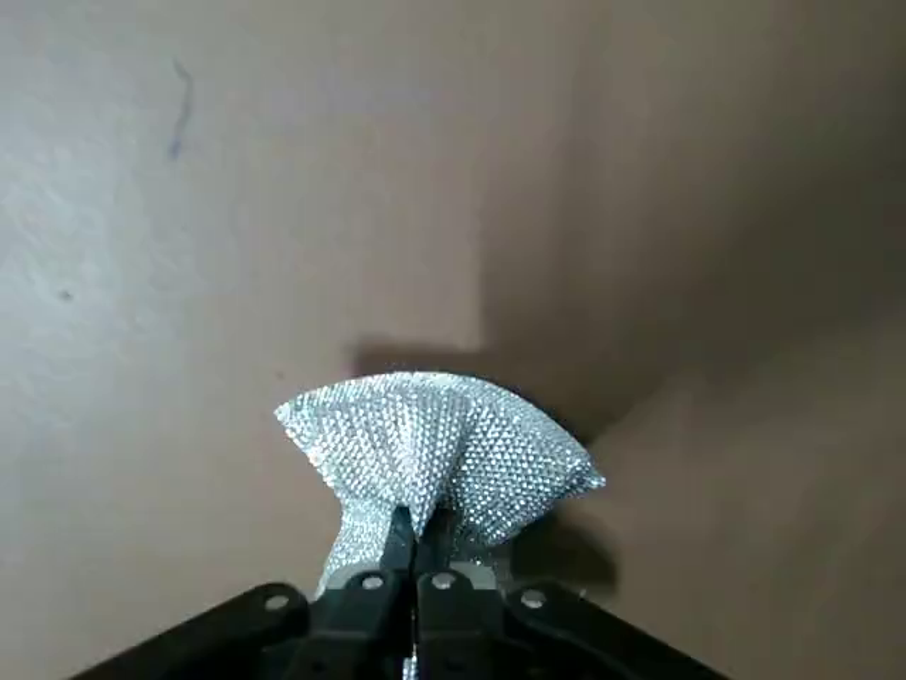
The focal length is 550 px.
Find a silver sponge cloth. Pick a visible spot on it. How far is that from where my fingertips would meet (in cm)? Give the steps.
Where the fingertips would meet: pixel (424, 534), depth ≈ 15.6 cm
Silver sponge cloth: pixel (422, 442), depth ≈ 13.8 cm
Ahead = object depth - fingertip depth = 13.8 - 15.6 = -1.8 cm
Right of the fingertips ≈ 0.0 cm
Down from the fingertips ≈ -2.9 cm
Distance = √(ahead² + right² + down²) = √((-1.8)² + 0.0² + (-2.9)²) = 3.4 cm
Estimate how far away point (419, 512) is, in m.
0.137
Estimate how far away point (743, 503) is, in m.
0.176
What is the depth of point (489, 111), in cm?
12.1
